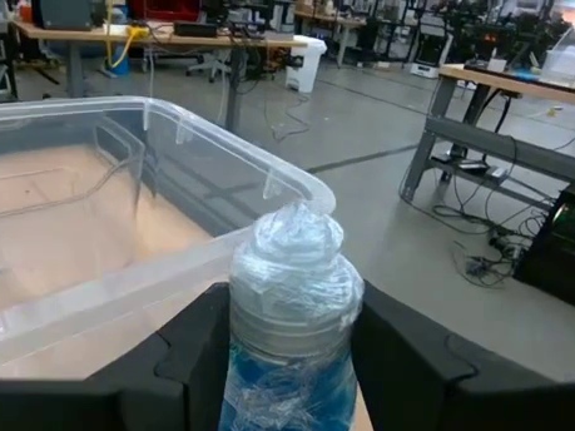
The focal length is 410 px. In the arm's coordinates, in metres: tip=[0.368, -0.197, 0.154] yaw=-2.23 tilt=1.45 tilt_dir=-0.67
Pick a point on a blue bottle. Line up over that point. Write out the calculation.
Blue bottle: at (293, 377)
Going straight down, the gripper lands at: (283, 295)
Offset right in the picture ≈ 0.002 m
Offset up in the picture ≈ -0.022 m
Picture right, in the arm's axes = (cos(yaw), sin(yaw)) = (cos(-2.23), sin(-2.23)) = (-0.612, -0.790)
Picture up, in the arm's axes = (-sin(yaw), cos(yaw)) = (0.790, -0.612)
Move = offset right · picture right + offset up · picture up = 0.002 · (-0.612, -0.790) + (-0.022) · (0.790, -0.612) = (-0.019, 0.012) m
Target = tip + move = (0.368, -0.197) + (-0.019, 0.012) = (0.349, -0.185) m
Distance to move = √((-0.019)² + 0.012²) = 0.022 m
Lined up before the move (within 0.02 m)? 0.022 ≥ 0.02, so no
